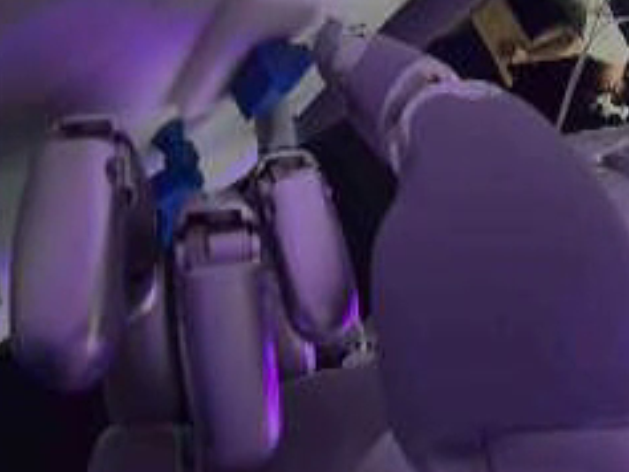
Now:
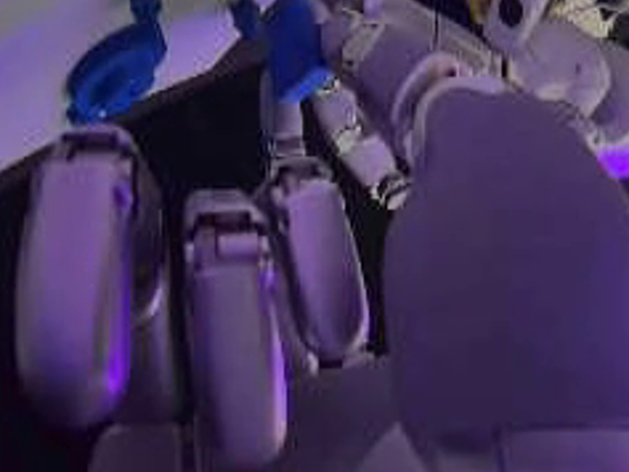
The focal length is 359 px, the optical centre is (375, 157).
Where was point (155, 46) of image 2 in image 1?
[192, 184]
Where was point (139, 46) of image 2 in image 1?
[176, 189]
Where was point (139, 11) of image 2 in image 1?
[173, 159]
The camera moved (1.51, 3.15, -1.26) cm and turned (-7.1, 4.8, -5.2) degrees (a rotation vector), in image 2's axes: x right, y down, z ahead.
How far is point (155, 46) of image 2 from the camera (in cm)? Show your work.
Match in image 1: (192, 184)
Lens distortion: too large to triangulate
Depth ≈ 17.8 cm
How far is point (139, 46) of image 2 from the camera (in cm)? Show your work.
Match in image 1: (176, 189)
Lens distortion: too large to triangulate
Depth ≈ 16.5 cm
